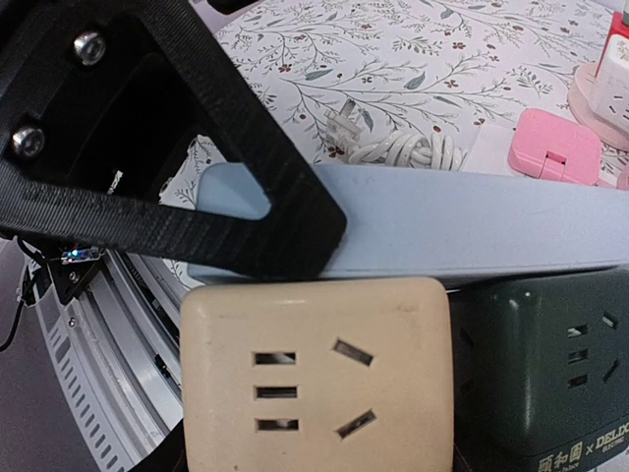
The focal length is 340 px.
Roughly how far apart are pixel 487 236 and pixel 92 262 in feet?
1.121

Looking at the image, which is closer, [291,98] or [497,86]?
[497,86]

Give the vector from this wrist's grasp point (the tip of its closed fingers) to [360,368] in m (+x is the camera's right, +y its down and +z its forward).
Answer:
(0.007, -0.029, -0.038)

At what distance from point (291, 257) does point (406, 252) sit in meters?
0.024

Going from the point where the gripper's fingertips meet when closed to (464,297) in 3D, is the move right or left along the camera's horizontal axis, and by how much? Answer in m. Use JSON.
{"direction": "right", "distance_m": 0.038}

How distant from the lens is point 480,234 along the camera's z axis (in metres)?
0.071

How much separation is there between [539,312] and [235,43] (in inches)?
20.52

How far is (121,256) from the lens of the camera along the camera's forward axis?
0.290 meters

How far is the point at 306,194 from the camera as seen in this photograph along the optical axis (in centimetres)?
6.4

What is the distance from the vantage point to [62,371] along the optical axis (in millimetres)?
242

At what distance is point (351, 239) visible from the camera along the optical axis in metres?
0.069

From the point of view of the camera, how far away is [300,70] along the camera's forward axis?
36.0 cm

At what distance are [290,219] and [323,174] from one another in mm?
17

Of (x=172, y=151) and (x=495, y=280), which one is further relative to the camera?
(x=172, y=151)

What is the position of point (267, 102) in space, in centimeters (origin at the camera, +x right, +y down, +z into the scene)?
(-5.2, -14.2, 34.1)

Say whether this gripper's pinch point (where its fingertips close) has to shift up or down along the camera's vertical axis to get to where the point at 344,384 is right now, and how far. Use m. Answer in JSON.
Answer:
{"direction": "up", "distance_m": 0.026}

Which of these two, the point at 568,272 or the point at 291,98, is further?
the point at 291,98

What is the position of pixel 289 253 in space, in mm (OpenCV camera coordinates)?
(-5, 3, 63)

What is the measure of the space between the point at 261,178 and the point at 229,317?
26mm

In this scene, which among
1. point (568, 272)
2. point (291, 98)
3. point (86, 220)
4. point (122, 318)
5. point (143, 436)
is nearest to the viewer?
point (86, 220)

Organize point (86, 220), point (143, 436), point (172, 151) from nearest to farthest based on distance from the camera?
point (86, 220) → point (172, 151) → point (143, 436)

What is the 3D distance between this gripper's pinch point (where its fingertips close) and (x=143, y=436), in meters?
0.194

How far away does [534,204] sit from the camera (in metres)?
0.074

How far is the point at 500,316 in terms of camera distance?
6.6 cm

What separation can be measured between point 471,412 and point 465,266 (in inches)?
1.47

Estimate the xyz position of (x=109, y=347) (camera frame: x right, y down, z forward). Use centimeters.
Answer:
(-18.0, 9.8, 24.3)

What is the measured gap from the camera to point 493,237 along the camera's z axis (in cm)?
7.1
